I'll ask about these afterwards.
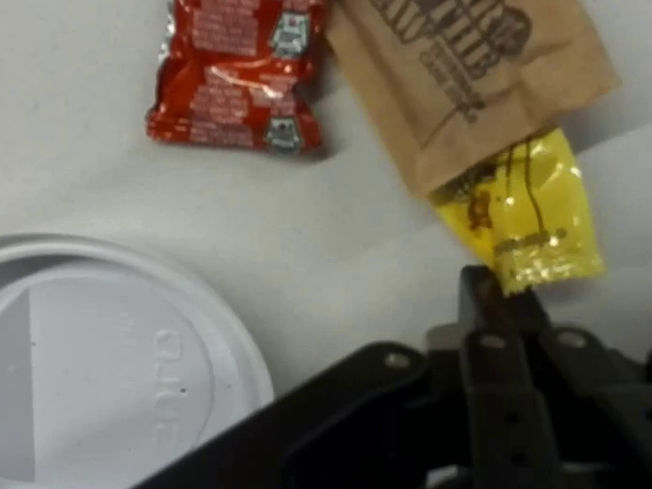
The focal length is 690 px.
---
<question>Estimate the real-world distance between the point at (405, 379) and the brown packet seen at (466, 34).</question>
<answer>~0.072 metres</answer>
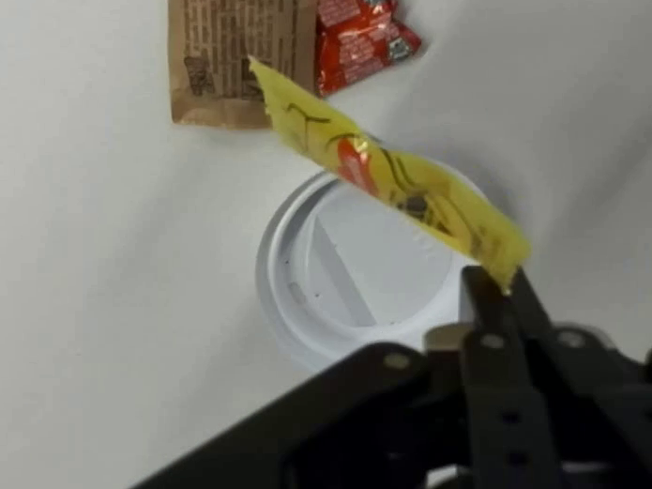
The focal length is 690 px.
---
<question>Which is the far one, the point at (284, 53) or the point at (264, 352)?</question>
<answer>the point at (264, 352)</answer>
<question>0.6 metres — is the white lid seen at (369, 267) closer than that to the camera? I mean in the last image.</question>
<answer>yes</answer>
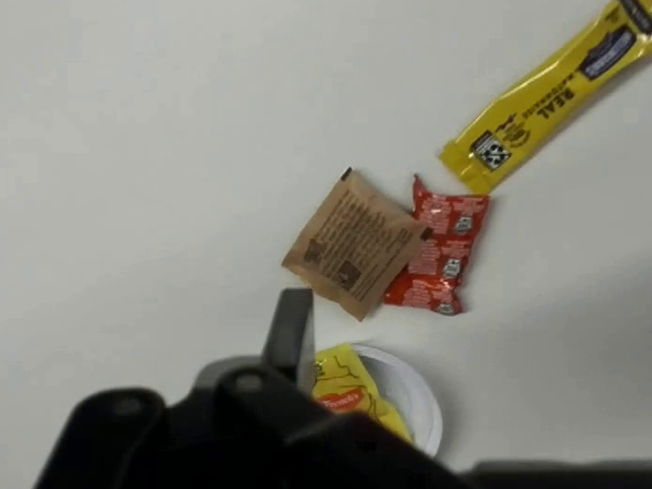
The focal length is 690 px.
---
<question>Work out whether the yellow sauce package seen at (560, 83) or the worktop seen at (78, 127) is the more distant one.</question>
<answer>the worktop</answer>
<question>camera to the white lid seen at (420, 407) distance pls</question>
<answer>~0.350 metres</answer>
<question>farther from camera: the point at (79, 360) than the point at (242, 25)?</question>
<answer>yes</answer>
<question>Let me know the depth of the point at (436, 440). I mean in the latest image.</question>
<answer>~0.345 metres</answer>
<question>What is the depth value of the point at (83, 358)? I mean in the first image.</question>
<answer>~0.173 metres</answer>
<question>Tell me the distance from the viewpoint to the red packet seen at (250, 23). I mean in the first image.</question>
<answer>~0.145 metres</answer>
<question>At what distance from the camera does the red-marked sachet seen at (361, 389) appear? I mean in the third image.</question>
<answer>~0.344 metres</answer>
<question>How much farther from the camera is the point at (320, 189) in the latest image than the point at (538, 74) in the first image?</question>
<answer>0.181 metres</answer>
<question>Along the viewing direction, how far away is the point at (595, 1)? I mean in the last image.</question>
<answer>~0.269 metres</answer>
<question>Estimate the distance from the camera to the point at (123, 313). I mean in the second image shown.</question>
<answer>~0.271 metres</answer>
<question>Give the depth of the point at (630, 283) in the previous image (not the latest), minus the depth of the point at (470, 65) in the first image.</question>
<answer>0.145 metres</answer>
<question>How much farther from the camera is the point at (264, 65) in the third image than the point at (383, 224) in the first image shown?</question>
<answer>0.130 metres</answer>
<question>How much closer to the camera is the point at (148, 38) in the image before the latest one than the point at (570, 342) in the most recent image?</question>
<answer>0.099 metres</answer>
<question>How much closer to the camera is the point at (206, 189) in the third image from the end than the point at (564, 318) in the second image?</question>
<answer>0.125 metres</answer>
